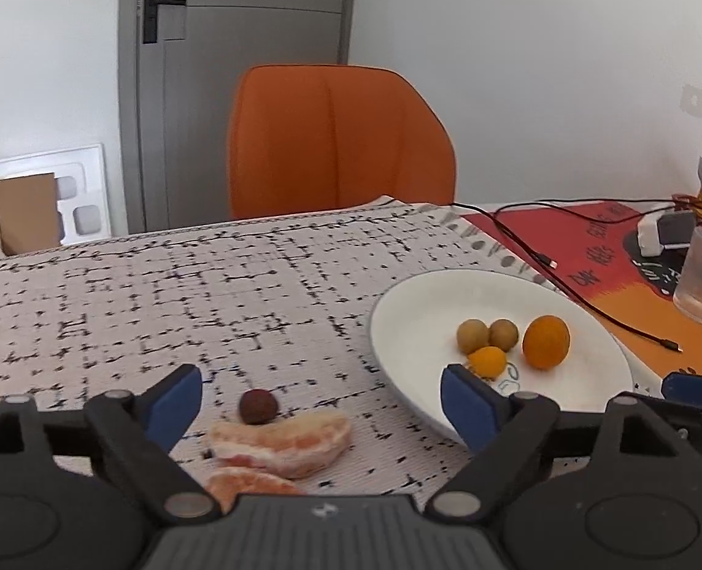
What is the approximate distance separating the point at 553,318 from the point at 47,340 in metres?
0.406

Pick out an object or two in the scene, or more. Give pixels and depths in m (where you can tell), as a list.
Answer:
- charger cable (586, 301)
- grey interior door (241, 37): 1.453 m
- orange chair (338, 138): 0.841 m
- cloth-covered tabletop (82, 307): 0.347 m

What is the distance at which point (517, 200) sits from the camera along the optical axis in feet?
3.667

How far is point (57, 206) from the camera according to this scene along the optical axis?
1396 millimetres

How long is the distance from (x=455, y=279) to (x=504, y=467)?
13.10 inches

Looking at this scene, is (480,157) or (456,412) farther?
(480,157)

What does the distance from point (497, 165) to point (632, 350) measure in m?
0.853

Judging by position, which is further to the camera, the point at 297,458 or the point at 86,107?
the point at 86,107

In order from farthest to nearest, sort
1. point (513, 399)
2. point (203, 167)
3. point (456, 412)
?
point (203, 167) → point (456, 412) → point (513, 399)

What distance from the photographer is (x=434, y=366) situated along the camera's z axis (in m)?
0.337

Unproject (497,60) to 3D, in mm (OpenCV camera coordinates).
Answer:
(395, -583, 1053)

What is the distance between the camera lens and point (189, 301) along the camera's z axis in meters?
0.375

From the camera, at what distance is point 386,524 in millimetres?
54

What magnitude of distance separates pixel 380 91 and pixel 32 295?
28.94 inches

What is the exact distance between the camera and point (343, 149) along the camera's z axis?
2.792ft

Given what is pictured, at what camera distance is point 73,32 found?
3.776 feet

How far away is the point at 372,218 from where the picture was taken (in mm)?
569

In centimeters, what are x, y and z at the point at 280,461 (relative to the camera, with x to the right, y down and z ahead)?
(-3.8, 9.9, 24.0)
